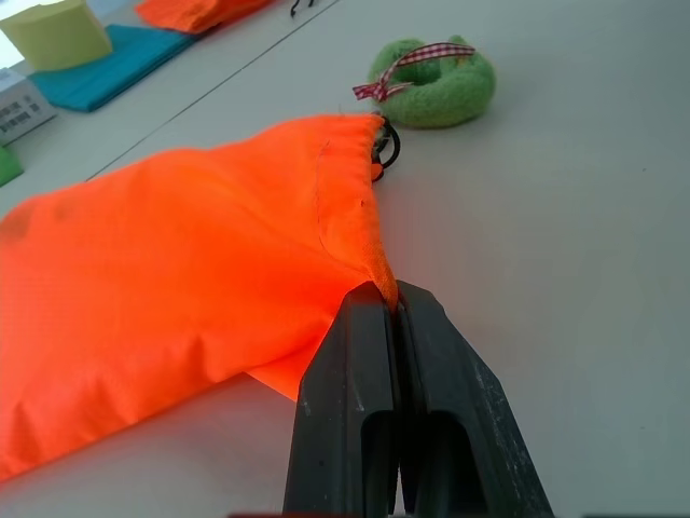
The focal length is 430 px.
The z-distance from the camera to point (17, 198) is 282 millimetres.
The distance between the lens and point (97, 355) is 147 millimetres.
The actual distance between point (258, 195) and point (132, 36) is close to 418 millimetres.
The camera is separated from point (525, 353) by 127 millimetres.
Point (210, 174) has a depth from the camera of 174 millimetres.
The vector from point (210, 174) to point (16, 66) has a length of 510 millimetres.
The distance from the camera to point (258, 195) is 154 millimetres.
